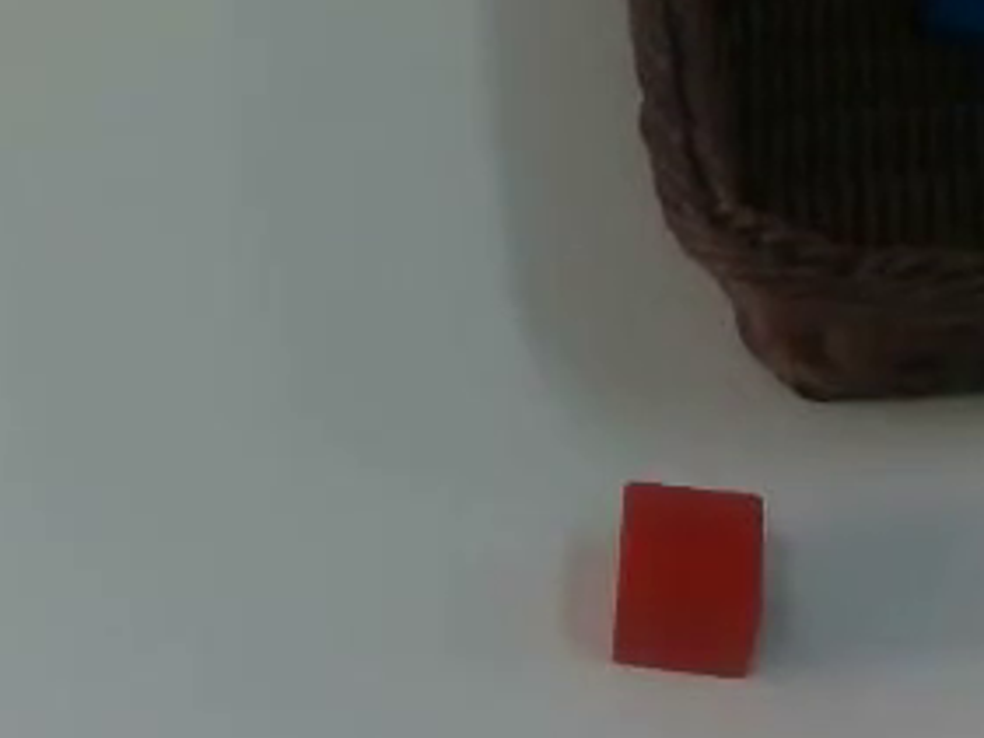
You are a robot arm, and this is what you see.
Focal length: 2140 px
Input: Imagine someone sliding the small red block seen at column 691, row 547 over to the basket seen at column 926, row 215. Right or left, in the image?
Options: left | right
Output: right
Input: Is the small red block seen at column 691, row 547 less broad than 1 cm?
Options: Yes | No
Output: No
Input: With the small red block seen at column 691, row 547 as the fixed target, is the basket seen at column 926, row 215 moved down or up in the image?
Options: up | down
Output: down
